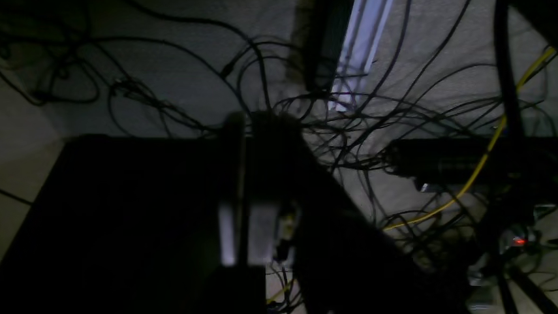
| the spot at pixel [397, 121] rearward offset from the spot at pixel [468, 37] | 136 mm |
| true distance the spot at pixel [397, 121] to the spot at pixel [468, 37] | 212 mm |
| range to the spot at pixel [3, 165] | 904 mm |
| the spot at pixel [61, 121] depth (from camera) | 799 mm |
